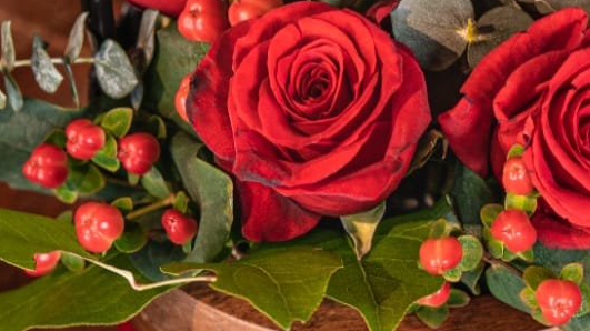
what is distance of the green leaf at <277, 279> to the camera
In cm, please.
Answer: About 67.7 cm
